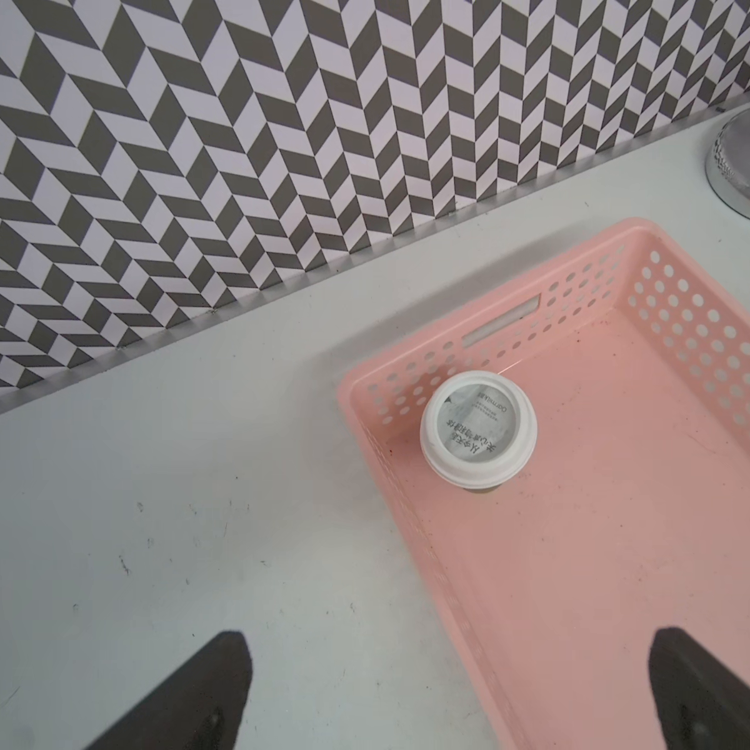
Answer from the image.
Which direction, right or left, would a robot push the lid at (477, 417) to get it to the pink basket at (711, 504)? right
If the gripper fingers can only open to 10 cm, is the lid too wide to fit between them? no
